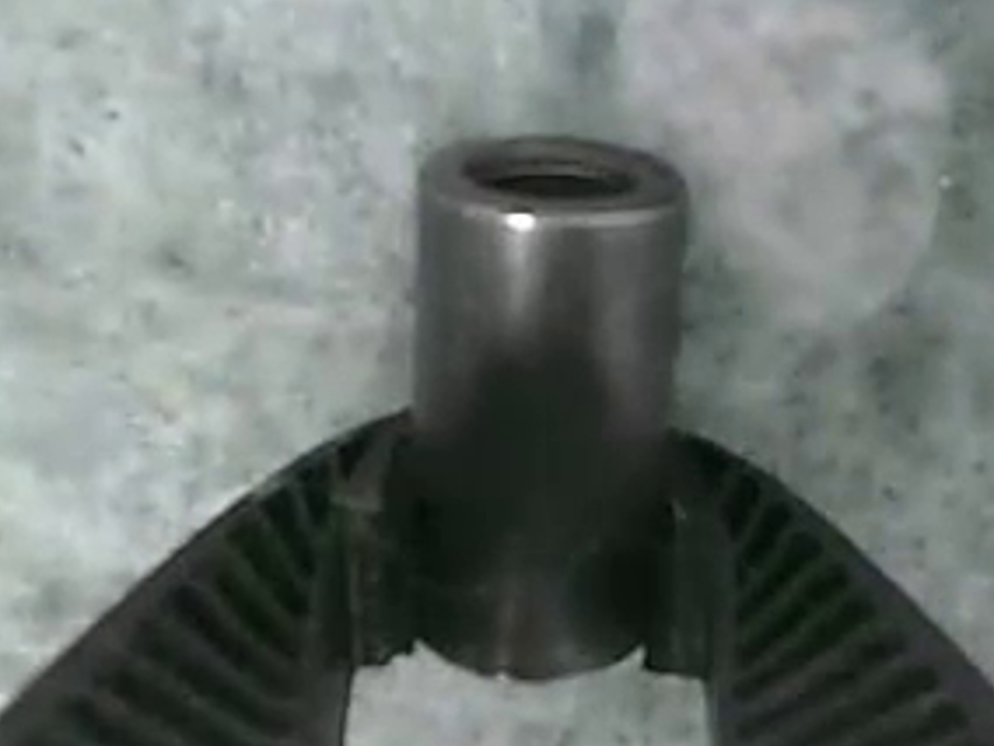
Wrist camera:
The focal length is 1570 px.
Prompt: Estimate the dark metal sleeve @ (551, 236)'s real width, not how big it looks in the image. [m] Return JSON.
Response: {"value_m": 0.018}

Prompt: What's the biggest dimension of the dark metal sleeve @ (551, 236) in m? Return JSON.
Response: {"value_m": 0.041}

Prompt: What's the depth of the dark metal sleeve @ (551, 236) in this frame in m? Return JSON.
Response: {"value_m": 0.108}

